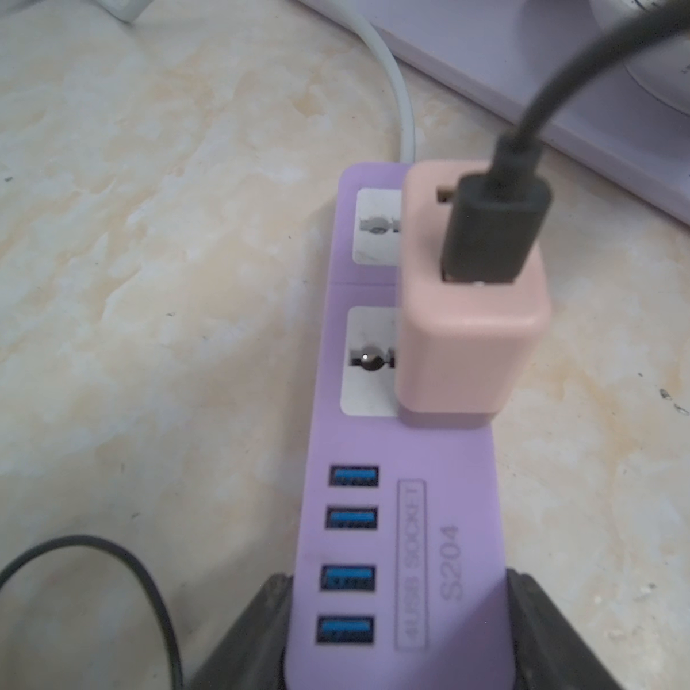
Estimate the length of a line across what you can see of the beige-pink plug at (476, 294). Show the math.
True span: about 2.6 cm
Opposite edges: (399, 291), (549, 297)
Apparent span = sqrt((549 - 399)^2 + (297 - 291)^2) = 150 px
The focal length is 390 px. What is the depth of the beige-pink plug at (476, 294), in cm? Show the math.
Distance from the camera = focal length * true span / apparent span = 390 * 2.6 / 150 = 6.8 cm
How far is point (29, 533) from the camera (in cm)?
10.8
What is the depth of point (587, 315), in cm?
14.5
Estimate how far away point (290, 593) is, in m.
0.081
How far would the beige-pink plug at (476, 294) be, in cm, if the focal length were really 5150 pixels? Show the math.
Distance from the camera = focal length * true span / apparent span = 5150 * 2.6 / 150 = 89.3 cm
